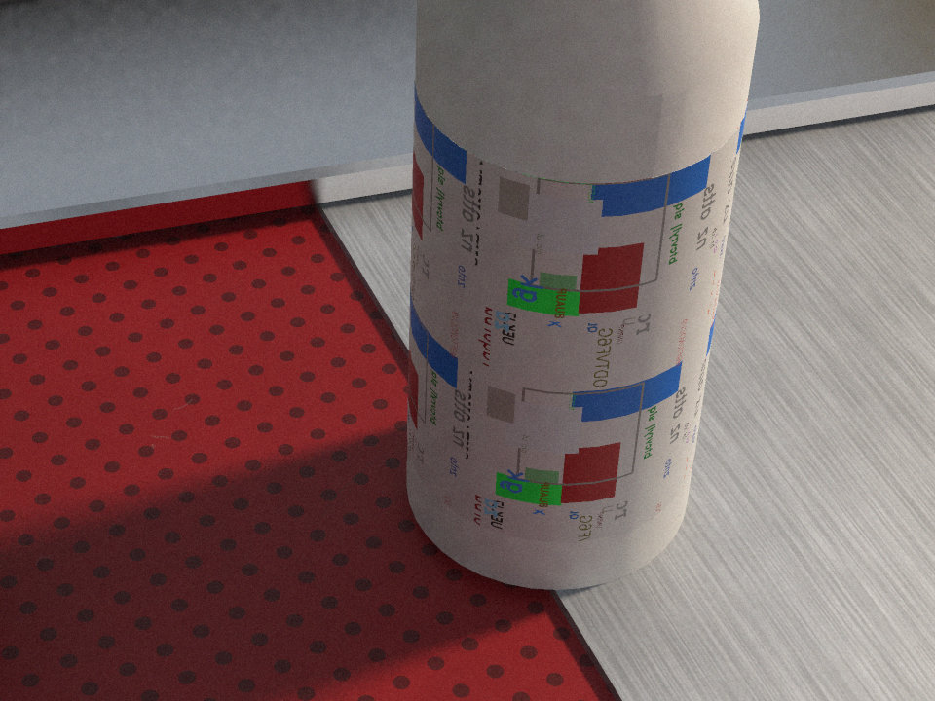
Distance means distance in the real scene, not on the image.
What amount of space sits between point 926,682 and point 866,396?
0.283ft

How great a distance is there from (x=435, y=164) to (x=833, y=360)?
6.02 inches

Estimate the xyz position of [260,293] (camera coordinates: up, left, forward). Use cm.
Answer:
(1.4, 5.1, 52.6)

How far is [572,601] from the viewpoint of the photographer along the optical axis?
0.451 meters

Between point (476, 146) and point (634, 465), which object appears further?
point (634, 465)

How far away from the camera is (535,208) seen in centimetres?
38.5

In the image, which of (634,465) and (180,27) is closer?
(634,465)

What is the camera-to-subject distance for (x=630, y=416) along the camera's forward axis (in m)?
0.422

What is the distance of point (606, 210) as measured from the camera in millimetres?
384

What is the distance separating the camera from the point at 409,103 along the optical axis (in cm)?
56.3

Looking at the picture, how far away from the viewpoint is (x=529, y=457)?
0.427 meters

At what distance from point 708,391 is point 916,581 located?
7.1cm

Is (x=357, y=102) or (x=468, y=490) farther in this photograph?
(x=357, y=102)

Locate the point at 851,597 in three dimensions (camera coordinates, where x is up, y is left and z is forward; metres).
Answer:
(-0.053, -0.083, 0.455)

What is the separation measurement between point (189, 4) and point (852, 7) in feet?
0.619

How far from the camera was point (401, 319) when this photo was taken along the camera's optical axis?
1.694 feet

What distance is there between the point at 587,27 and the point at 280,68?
221 mm

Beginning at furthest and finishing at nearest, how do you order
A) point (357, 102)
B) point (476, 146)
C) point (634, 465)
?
point (357, 102) → point (634, 465) → point (476, 146)

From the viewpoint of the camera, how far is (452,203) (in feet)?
1.302

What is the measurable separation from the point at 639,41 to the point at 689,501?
0.141m

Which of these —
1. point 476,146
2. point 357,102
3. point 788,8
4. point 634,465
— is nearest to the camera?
point 476,146

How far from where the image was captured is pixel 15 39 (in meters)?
0.579

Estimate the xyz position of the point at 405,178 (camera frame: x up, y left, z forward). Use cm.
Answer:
(4.5, 1.6, 54.9)
